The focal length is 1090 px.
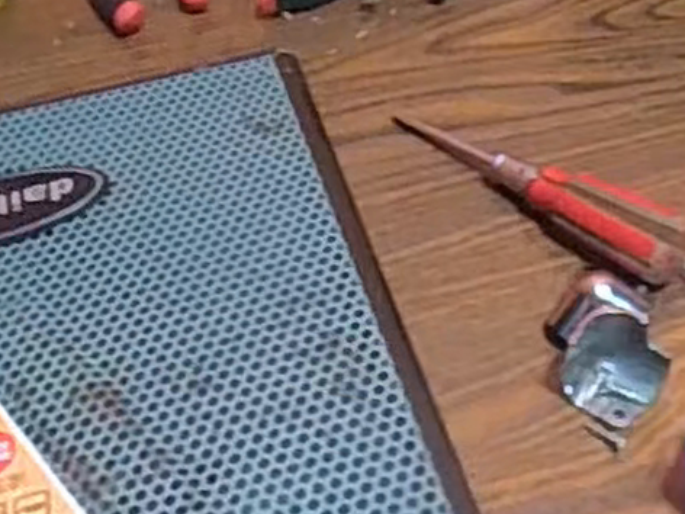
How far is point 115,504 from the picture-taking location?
9.40 inches

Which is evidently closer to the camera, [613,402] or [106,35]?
[613,402]

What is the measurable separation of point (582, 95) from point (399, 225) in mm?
111

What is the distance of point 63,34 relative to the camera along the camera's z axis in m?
0.516

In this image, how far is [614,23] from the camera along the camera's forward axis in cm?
50.1

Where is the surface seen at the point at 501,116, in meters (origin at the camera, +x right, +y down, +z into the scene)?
(0.068, -0.060, 0.464)

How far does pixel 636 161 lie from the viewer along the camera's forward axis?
0.441 m

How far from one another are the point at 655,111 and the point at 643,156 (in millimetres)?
29

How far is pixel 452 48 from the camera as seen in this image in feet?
1.619

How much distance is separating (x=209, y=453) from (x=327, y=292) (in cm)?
5.3

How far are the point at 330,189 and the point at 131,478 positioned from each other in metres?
0.102

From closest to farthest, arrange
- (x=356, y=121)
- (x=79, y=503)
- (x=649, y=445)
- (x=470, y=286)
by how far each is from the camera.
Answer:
(x=79, y=503) → (x=649, y=445) → (x=470, y=286) → (x=356, y=121)

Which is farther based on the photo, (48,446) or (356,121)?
(356,121)

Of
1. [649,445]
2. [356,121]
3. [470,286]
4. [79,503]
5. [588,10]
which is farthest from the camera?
[588,10]

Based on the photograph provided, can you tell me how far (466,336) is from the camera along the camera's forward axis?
39.0 cm

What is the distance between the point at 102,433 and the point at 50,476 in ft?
0.049

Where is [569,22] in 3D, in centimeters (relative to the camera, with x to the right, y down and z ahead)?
(10.5, -10.9, 50.3)

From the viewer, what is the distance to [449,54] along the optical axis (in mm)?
492

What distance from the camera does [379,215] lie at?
1.403ft

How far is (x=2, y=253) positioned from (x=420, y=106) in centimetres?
22.3

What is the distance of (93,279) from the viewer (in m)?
0.284

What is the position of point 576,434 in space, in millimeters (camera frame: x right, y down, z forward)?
(76, 58, 360)

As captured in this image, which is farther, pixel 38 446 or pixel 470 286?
pixel 470 286
